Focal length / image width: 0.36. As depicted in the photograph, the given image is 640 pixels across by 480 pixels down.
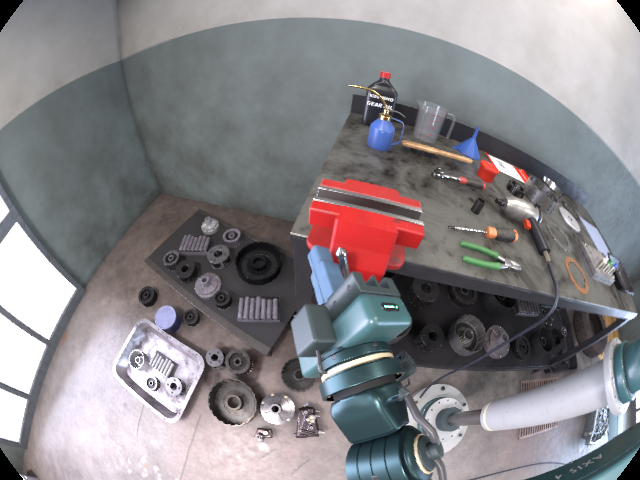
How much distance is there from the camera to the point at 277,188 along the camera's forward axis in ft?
4.612

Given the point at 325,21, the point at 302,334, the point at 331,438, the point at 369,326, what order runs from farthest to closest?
1. the point at 331,438
2. the point at 325,21
3. the point at 302,334
4. the point at 369,326

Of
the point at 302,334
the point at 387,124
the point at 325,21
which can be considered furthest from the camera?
the point at 325,21

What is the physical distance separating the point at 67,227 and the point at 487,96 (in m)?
2.451

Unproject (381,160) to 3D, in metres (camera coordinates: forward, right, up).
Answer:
(0.620, 0.177, 0.229)

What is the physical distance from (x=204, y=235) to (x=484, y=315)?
5.515 feet

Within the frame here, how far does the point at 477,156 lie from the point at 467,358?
36.21 inches

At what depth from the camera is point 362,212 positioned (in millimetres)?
270

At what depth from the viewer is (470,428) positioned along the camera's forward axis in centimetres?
71.5

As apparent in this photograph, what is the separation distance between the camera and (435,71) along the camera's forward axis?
0.699 meters

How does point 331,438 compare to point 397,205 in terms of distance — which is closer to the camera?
point 397,205

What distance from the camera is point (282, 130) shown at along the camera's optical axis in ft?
3.618

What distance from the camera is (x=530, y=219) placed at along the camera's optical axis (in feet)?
1.495

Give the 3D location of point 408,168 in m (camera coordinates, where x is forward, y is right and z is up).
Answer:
(0.607, 0.255, 0.206)

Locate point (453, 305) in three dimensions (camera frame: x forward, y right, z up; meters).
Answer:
(1.043, 0.707, -0.347)

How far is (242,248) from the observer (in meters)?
1.209

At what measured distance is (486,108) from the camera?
0.726m

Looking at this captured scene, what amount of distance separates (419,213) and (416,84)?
847mm

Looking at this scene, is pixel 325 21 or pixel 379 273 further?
pixel 325 21

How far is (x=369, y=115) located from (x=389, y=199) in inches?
25.60

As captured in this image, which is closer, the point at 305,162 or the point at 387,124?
the point at 387,124

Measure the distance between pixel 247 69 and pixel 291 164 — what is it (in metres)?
0.589

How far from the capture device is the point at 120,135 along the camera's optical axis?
43.33 inches
